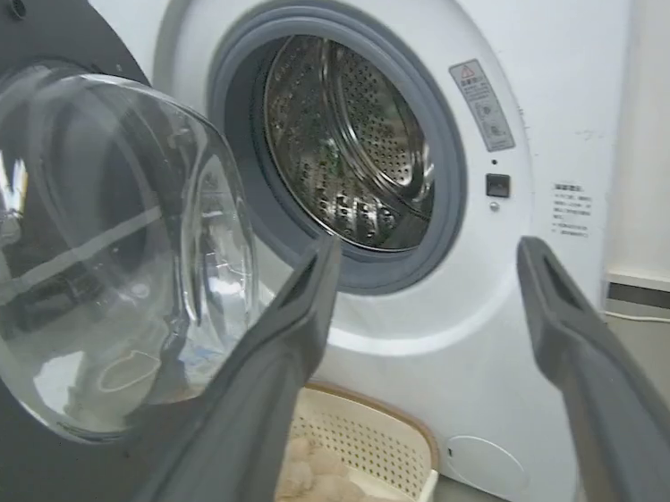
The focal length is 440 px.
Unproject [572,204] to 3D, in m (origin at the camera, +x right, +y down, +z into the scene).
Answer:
(0.190, -0.037, 0.328)

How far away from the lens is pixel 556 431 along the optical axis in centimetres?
46.0

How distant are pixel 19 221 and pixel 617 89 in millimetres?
393

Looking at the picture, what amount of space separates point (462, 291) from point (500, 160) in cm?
15.7

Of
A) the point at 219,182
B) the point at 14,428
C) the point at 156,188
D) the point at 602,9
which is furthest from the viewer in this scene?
the point at 219,182

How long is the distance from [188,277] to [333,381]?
0.323m

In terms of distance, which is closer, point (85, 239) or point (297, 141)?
point (85, 239)

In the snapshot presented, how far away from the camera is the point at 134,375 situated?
0.368 m

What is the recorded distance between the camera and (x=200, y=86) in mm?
550

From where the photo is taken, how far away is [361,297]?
566 millimetres

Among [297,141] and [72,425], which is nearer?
[72,425]

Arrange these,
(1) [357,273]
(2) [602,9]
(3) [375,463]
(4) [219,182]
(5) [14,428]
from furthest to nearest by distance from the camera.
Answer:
(3) [375,463], (1) [357,273], (4) [219,182], (5) [14,428], (2) [602,9]

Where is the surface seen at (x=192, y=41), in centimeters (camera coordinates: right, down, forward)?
(-16.1, -24.0, 52.1)

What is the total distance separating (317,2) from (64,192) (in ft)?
0.855

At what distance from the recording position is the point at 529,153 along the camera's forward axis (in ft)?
1.134

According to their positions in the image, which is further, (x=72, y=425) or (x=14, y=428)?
(x=72, y=425)

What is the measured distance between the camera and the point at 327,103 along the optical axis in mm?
695

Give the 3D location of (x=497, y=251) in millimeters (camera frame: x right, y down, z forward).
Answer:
(157, 1, 413)

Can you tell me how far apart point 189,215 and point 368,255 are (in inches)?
8.99

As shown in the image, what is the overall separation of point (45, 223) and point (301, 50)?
40.0cm

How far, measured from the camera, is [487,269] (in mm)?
430

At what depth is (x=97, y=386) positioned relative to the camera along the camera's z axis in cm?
34.2

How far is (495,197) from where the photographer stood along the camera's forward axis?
0.387 meters
